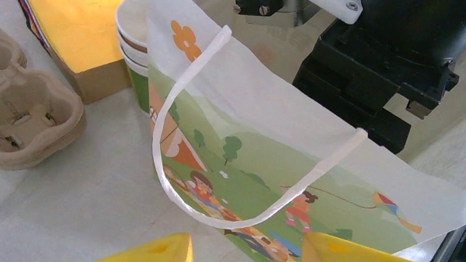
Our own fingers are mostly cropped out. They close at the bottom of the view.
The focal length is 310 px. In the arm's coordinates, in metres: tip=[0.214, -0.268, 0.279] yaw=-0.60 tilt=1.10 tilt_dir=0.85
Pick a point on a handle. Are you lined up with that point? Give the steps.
Handle: at (352, 141)
Spot straight below the gripper: below the picture
Offset right in the picture ≈ 0.049 m
Offset up in the picture ≈ 0.049 m
Picture right, in the arm's axes = (cos(yaw), sin(yaw)) = (cos(-0.60), sin(-0.60)) = (0.825, -0.565)
Picture up, in the arm's axes = (-sin(yaw), cos(yaw)) = (0.565, 0.825)
Move = offset right * picture right + offset up * picture up = 0.049 * (0.825, -0.565) + 0.049 * (0.565, 0.825) = (0.068, 0.013) m
New position = tip + move = (0.214, -0.268) + (0.068, 0.013) = (0.282, -0.255) m
Length of the move = sqrt(0.068^2 + 0.013^2) = 0.069 m
Lined up (within 0.02 m)? 0.069 >= 0.02, so no
